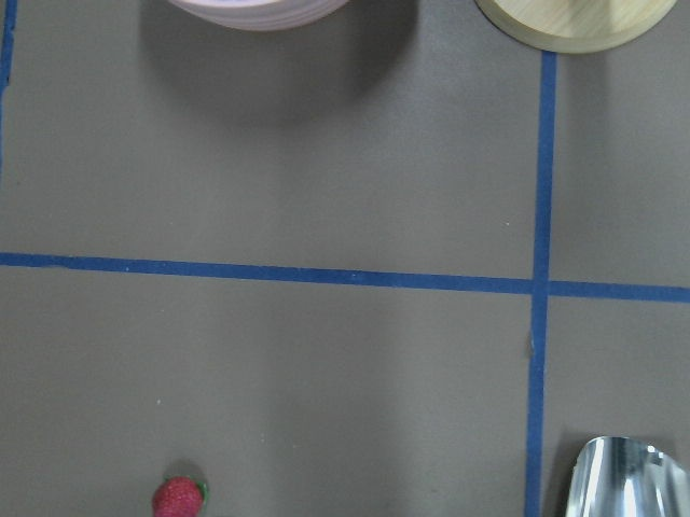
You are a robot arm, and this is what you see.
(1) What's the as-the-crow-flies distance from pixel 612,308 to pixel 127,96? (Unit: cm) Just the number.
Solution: 36.9
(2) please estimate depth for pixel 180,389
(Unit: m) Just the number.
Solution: 0.351
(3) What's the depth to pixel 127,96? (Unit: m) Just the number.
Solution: 0.367
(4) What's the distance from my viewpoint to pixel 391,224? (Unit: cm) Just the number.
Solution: 34.1
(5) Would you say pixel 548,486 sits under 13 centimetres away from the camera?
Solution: no
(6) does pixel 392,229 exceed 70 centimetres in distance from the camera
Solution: no
